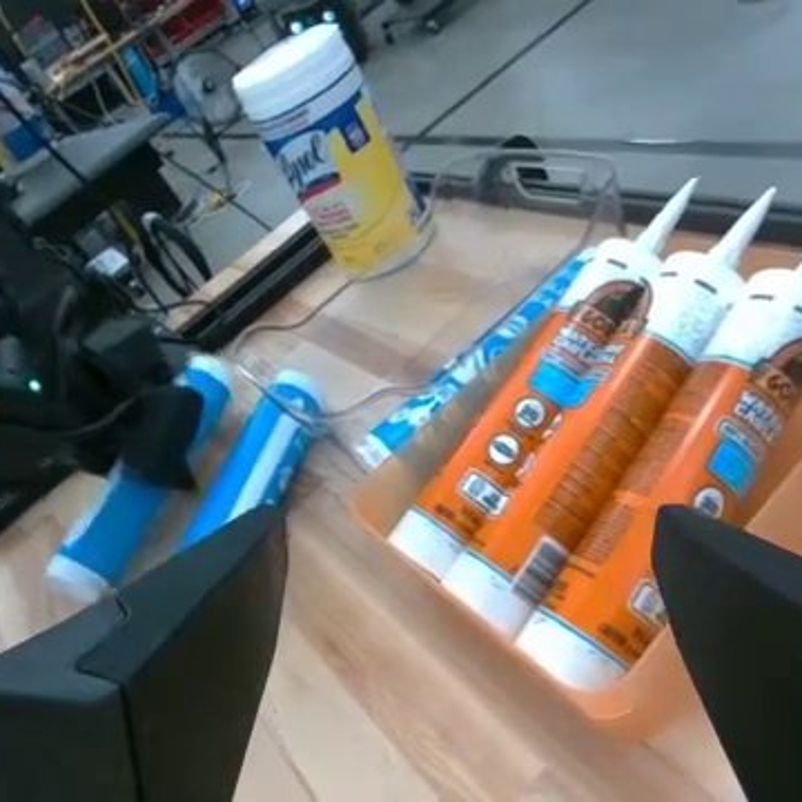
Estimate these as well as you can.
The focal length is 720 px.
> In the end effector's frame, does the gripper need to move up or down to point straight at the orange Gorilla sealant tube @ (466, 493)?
Down.
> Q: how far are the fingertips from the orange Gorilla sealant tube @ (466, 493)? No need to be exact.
26 centimetres.
